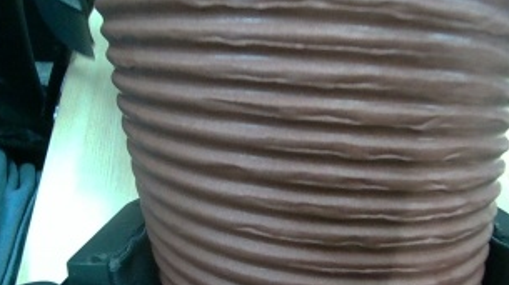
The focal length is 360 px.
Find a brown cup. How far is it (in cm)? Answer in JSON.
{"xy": [312, 105], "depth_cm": 4.8}
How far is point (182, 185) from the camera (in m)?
0.058
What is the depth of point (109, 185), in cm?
24.2
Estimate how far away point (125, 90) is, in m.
0.061
